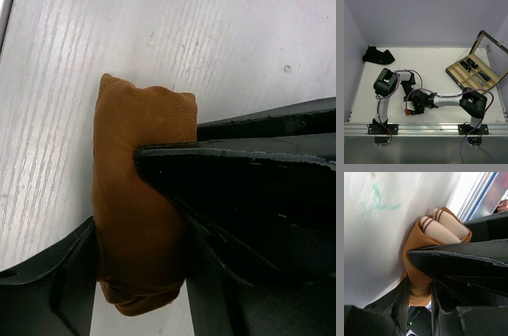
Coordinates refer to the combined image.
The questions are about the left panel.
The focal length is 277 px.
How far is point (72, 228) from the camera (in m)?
0.149
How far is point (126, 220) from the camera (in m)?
0.115
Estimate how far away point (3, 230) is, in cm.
14.4
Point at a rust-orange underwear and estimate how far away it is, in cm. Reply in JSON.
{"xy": [132, 133], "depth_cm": 11.1}
